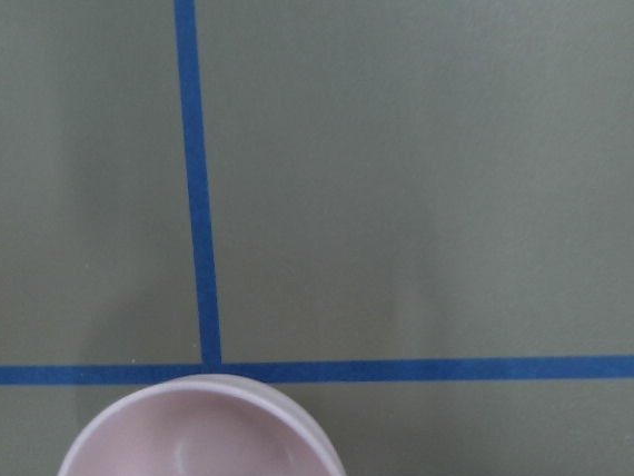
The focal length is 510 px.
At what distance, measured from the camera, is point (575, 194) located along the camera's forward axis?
0.238m

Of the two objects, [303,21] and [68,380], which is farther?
[68,380]

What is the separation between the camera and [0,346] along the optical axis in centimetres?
26.9

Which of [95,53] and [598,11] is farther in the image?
[95,53]

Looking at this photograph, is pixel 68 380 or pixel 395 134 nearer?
pixel 395 134

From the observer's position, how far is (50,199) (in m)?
0.260

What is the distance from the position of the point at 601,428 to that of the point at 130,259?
0.241m

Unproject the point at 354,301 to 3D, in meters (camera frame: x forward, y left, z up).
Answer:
(0.250, -0.018, -0.031)

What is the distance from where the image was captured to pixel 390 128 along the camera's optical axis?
0.244m

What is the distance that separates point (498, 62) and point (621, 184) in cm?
7.9

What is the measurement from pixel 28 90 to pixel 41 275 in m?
0.095

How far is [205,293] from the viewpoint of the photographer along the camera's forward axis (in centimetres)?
25.7

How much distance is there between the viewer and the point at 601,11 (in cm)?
23.3

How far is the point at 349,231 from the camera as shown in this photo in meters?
0.248

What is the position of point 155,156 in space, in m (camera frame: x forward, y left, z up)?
(0.254, 0.080, 0.041)

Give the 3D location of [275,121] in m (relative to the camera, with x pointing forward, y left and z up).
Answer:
(0.249, 0.020, 0.057)

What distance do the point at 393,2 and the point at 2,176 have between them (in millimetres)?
214

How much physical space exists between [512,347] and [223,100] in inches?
7.21

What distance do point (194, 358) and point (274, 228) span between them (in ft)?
0.257

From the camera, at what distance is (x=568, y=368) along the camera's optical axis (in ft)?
0.797

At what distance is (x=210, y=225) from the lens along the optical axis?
10.04 inches
